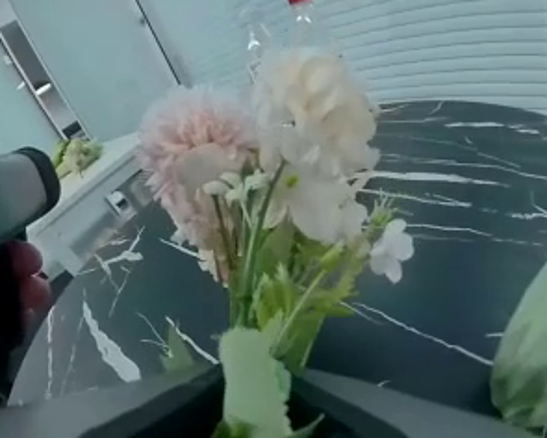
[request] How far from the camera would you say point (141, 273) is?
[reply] ~34.3 cm
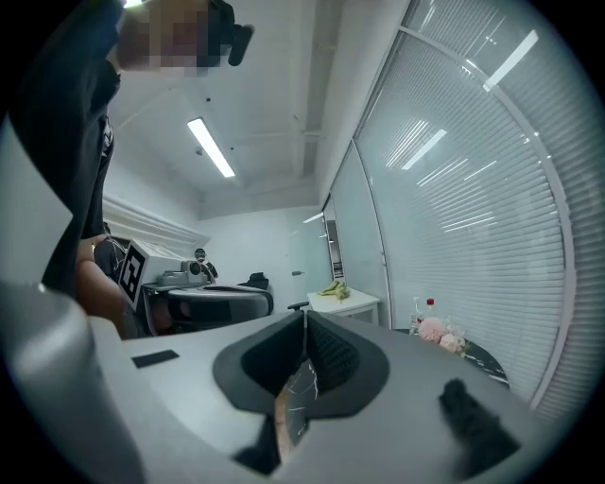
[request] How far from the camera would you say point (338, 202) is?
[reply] ~209.3 cm
